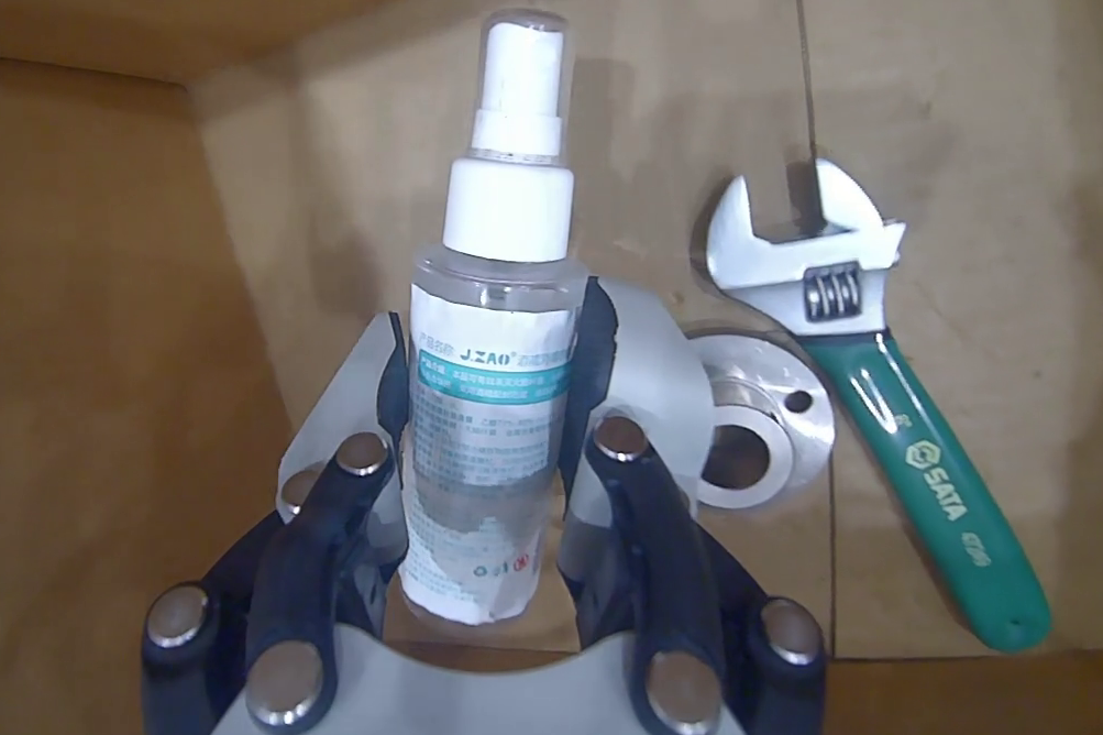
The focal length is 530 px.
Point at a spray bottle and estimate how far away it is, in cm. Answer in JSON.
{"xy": [498, 295], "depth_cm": 9.9}
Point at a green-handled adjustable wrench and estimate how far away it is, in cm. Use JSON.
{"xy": [820, 286], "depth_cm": 12.2}
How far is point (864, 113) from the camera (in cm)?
11.6
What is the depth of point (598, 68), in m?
0.13
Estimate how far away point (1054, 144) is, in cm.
10.7
